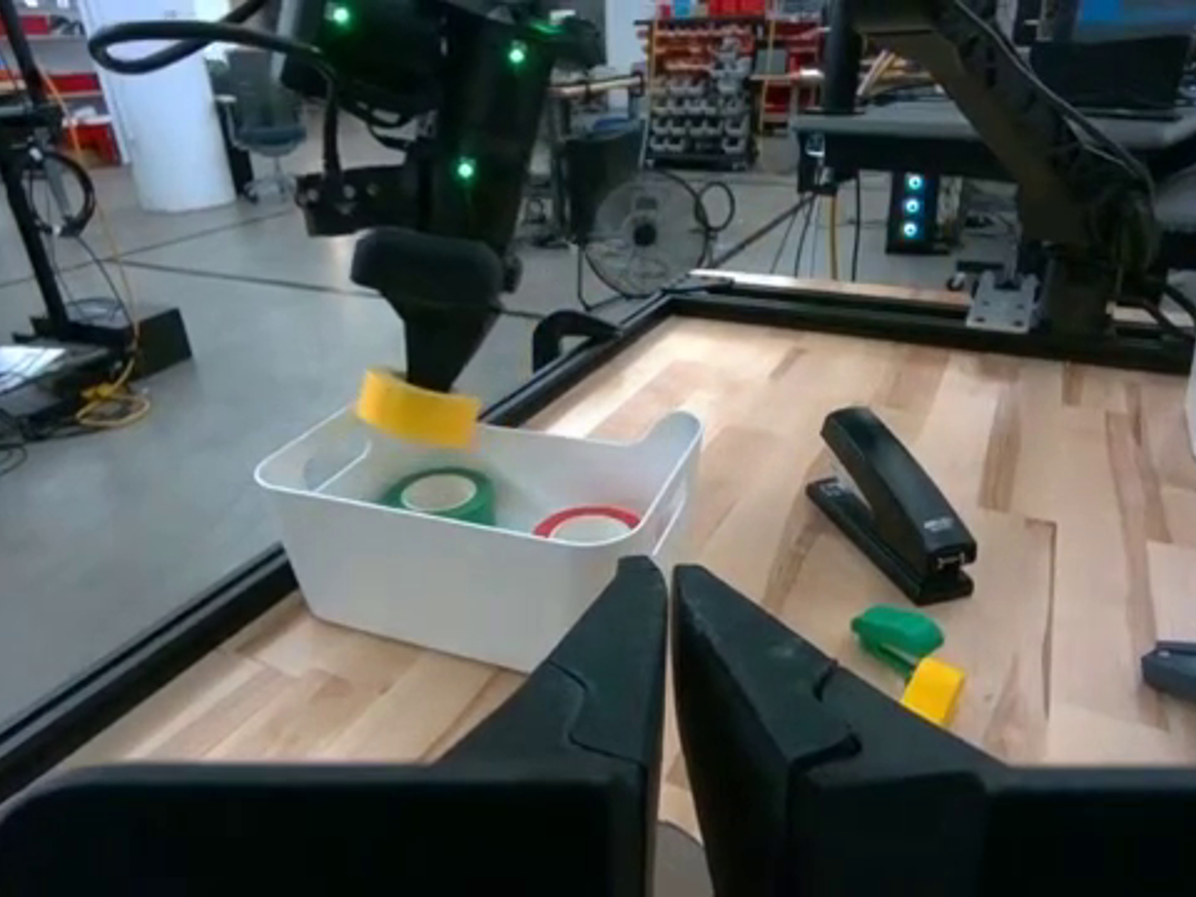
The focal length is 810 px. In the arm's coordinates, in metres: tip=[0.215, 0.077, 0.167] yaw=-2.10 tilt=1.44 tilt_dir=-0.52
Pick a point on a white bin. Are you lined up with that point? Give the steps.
White bin: pixel (472, 589)
Spot straight below the gripper: below the image
Error right in the image ≈ -0.073 m
Error up in the image ≈ 0.194 m
Image right, in the arm's axes = (cos(yaw), sin(yaw)) = (cos(-2.10), sin(-2.10)) = (-0.505, -0.863)
Image up, in the arm's axes = (-sin(yaw), cos(yaw)) = (0.863, -0.505)
Move = error right × image right + error up × image up = -0.073 × (-0.505, -0.863) + 0.194 × (0.863, -0.505) = (0.204, -0.035) m
New position = tip + move = (0.215, 0.077) + (0.204, -0.035) = (0.419, 0.042) m
Distance to move = √(0.204² + (-0.035)²) = 0.207 m
Lined up (within 0.02 m)? 0.207 ≥ 0.02, so no
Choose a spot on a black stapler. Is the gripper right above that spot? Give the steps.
Black stapler: pixel (888, 507)
Spot straight below the gripper: below the image
Error right in the image ≈ 0.133 m
Error up in the image ≈ 0.274 m
Image right, in the arm's axes = (cos(yaw), sin(yaw)) = (cos(-2.10), sin(-2.10)) = (-0.505, -0.863)
Image up, in the arm's axes = (-sin(yaw), cos(yaw)) = (0.863, -0.505)
Move = error right × image right + error up × image up = 0.133 × (-0.505, -0.863) + 0.274 × (0.863, -0.505) = (0.169, -0.253) m
New position = tip + move = (0.215, 0.077) + (0.169, -0.253) = (0.384, -0.176) m
Distance to move = √(0.169² + (-0.253)²) = 0.304 m
Lined up (within 0.02 m)? 0.304 ≥ 0.02, so no
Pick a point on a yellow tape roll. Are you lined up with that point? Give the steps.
Yellow tape roll: pixel (427, 414)
Spot straight below the gripper: below the image
Error right in the image ≈ -0.106 m
Error up in the image ≈ 0.297 m
Image right, in the arm's axes = (cos(yaw), sin(yaw)) = (cos(-2.10), sin(-2.10)) = (-0.505, -0.863)
Image up, in the arm's axes = (-sin(yaw), cos(yaw)) = (0.863, -0.505)
Move = error right × image right + error up × image up = -0.106 × (-0.505, -0.863) + 0.297 × (0.863, -0.505) = (0.310, -0.059) m
New position = tip + move = (0.215, 0.077) + (0.310, -0.059) = (0.525, 0.018) m
Distance to move = √(0.310² + (-0.059)²) = 0.316 m
Lined up (within 0.02 m)? 0.316 ≥ 0.02, so no
